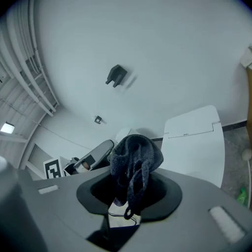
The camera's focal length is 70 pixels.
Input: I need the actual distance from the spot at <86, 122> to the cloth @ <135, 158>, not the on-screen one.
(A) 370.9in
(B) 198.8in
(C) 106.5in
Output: (C)
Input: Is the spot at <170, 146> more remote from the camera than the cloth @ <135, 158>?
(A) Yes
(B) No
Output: (A)
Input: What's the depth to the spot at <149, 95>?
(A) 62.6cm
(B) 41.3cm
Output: (A)
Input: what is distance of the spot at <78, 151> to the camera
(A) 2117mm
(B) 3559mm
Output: (A)
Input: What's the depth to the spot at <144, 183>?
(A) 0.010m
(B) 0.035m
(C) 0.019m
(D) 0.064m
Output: (D)
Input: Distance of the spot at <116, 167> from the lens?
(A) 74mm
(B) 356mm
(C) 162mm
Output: (A)
